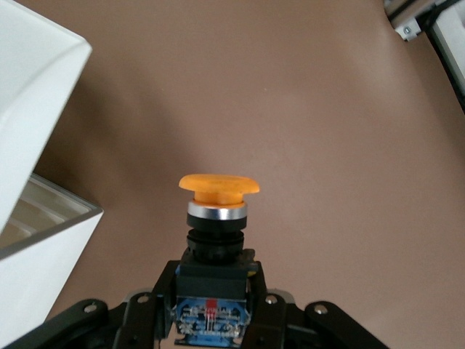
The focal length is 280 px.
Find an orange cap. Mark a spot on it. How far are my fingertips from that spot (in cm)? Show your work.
Where the fingertips would meet: pixel (215, 278), depth ≈ 16.4 cm
Orange cap: pixel (213, 189), depth ≈ 13.6 cm
Ahead = object depth - fingertip depth = 13.6 - 16.4 = -2.8 cm
Right of the fingertips ≈ 0.1 cm
Down from the fingertips ≈ -5.3 cm
Total distance = sqrt(ahead^2 + right^2 + down^2) = sqrt((-2.8)^2 + 0.1^2 + (-5.3)^2) = 6.0 cm
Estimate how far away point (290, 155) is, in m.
0.47
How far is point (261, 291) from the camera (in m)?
0.12
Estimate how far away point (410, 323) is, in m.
0.49
